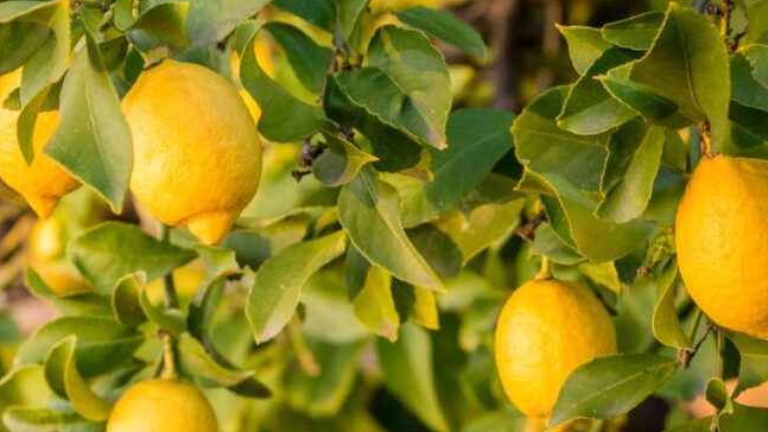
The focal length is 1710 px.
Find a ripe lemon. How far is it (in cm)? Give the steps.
Location: (191, 147)
Endpoints: (166, 59), (217, 242)
Size in pixels = sqrt((217 - 166)**2 + (242 - 59)**2) = 190 px
Physical size ~ 8.5 cm
Depth = focal length * physical size / size in pixels = 1710 * 8.5 / 190 = 76.5 cm
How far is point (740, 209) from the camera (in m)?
0.727
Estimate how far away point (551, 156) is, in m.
0.807
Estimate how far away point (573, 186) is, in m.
0.803
